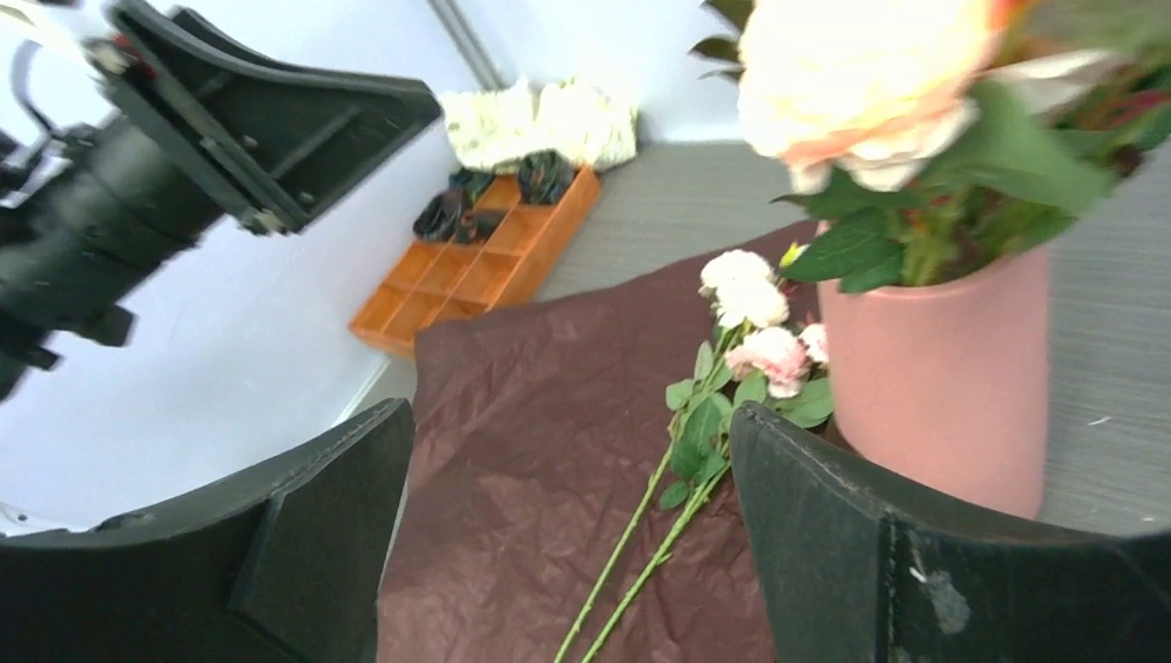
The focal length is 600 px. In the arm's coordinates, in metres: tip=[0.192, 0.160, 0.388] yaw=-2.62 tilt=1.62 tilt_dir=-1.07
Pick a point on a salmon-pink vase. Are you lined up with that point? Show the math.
Salmon-pink vase: at (941, 346)
Spot straight below the gripper: below the picture
Gap right in the picture ≈ 0.114 m
Gap up in the picture ≈ 0.083 m
Picture right, in the arm's axes = (cos(yaw), sin(yaw)) = (cos(-2.62), sin(-2.62)) = (-0.867, -0.498)
Picture up, in the arm's axes = (-sin(yaw), cos(yaw)) = (0.498, -0.867)
Move = gap right × picture right + gap up × picture up = 0.114 × (-0.867, -0.498) + 0.083 × (0.498, -0.867) = (-0.058, -0.129) m
Target = tip + move = (0.192, 0.160) + (-0.058, -0.129) = (0.134, 0.031) m
Length of the move = √((-0.058)² + (-0.129)²) = 0.141 m
Lined up (within 0.02 m)? 0.141 ≥ 0.02, so no
